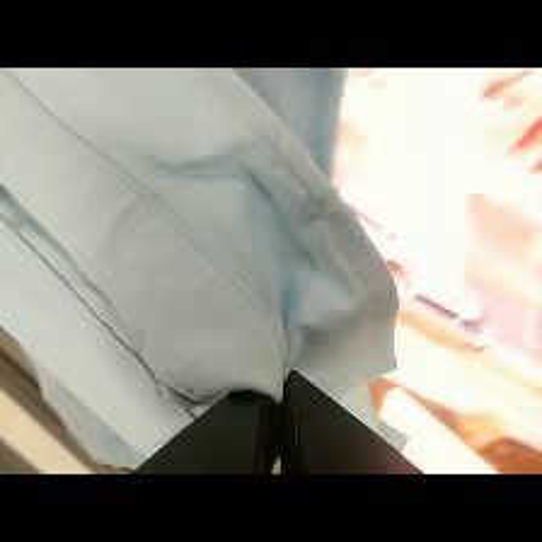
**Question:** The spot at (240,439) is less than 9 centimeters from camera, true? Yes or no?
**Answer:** no

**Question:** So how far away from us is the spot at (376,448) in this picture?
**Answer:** approximately 11.2 centimeters

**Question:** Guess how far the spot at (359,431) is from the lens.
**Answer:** approximately 12.0 centimeters

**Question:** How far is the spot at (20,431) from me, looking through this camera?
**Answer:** approximately 40.5 centimeters

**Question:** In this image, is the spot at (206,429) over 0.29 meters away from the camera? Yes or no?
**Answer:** no

